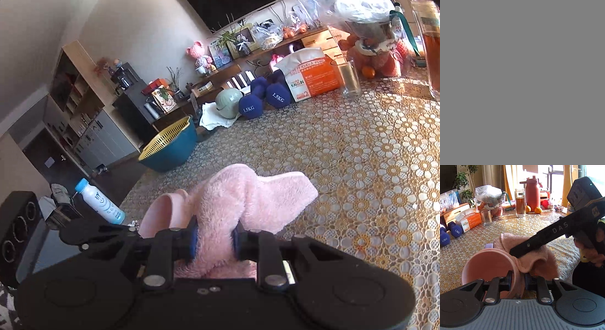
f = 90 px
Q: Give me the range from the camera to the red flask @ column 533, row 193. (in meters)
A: Approximately 0.555 meters
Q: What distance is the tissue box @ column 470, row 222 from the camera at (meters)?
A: Approximately 0.436 meters
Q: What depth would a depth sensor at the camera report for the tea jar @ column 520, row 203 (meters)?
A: Approximately 0.499 meters
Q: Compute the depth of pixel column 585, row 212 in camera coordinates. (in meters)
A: Approximately 0.098 meters
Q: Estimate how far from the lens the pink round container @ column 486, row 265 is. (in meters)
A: Approximately 0.157 meters
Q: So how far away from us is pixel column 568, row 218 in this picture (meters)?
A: Approximately 0.106 meters
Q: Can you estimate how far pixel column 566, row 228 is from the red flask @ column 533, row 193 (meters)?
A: Approximately 0.559 meters
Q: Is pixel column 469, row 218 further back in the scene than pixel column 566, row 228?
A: Yes
